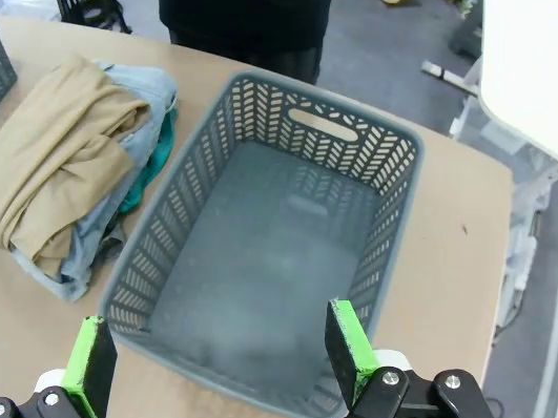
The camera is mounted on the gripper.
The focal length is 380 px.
spatial distance the spot at pixel (371,376) to the light blue denim bottoms at (81,247) - 14 inches.
viewer distance to the light blue denim bottoms at (81,247) - 14 inches.
the spot at pixel (413,164)–the spot at pixel (206,401) distance - 13 inches.
farther from lens, the spot at pixel (300,20) or the spot at pixel (349,55) - The spot at pixel (349,55).
depth at the spot at pixel (535,314) - 52 inches.
camera range to the spot at pixel (371,376) - 4 inches.
the spot at pixel (413,164) z distance from camera - 15 inches.
